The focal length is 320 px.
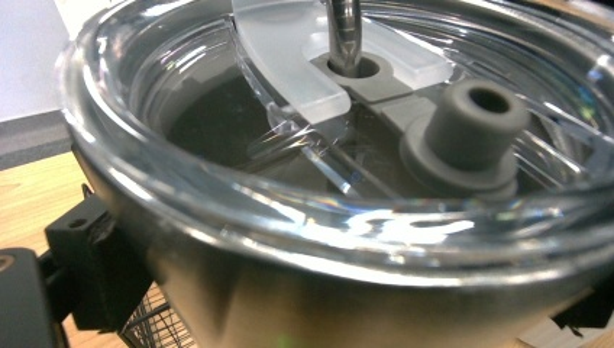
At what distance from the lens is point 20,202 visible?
1.151 ft

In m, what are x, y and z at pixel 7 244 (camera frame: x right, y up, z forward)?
(-0.297, -0.070, 0.310)

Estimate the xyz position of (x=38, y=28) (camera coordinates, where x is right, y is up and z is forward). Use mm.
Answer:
(-1094, 594, 1272)

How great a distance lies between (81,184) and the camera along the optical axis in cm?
37.1

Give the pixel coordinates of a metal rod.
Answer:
(343, 29)

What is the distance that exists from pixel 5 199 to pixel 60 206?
0.219 feet

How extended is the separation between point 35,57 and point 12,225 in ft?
4.646

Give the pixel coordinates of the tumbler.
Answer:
(312,290)

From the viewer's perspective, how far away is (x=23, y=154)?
1367 millimetres

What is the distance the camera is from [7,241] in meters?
0.312

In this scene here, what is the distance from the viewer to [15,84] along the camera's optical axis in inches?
52.91

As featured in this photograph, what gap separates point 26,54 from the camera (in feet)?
4.268

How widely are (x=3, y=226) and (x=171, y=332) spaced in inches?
9.06

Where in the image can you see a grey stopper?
(468, 122)

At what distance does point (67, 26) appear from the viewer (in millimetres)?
1323

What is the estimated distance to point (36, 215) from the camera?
0.338 m
